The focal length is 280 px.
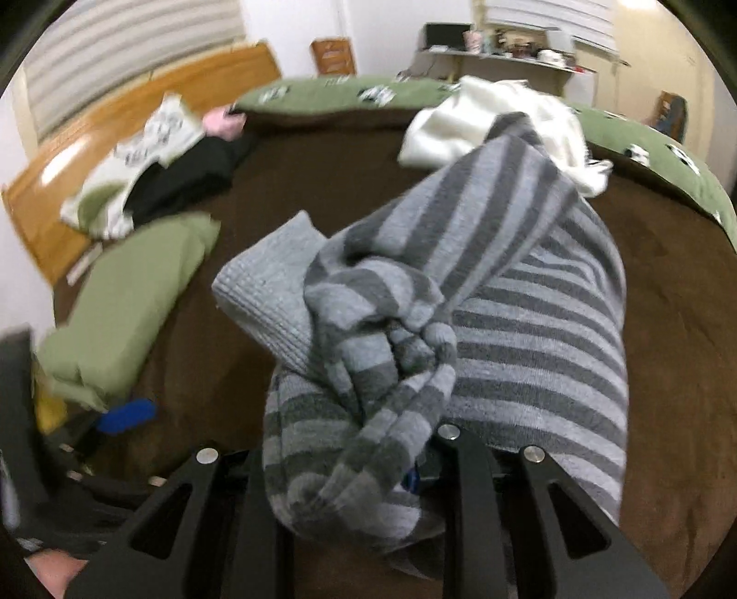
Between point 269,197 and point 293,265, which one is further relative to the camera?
point 269,197

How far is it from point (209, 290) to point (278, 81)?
3.321ft

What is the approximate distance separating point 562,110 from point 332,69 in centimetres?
179.3

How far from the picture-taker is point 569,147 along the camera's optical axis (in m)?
0.398

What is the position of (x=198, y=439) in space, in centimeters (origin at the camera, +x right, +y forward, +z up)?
(-15.6, 21.0, -12.3)

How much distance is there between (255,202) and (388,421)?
547 millimetres

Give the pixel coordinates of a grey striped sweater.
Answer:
(516,323)

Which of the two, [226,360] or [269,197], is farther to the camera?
[269,197]

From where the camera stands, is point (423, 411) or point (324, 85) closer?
point (423, 411)

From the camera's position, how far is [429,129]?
1.527 ft

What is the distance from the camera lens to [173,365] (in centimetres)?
27.3

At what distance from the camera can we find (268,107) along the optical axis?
29.38 inches

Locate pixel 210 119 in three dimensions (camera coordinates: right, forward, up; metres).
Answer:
(-0.647, 0.854, 0.786)

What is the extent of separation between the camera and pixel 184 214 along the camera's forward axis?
1.812 feet

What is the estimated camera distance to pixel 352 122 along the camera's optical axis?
70.8cm

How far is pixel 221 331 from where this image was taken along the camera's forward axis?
29.8 centimetres

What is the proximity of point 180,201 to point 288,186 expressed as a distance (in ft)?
0.978

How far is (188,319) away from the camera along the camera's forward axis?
320 mm

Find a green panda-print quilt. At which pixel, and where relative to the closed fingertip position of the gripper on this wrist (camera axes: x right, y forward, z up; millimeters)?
(332, 95), offset (-107, 584, 713)
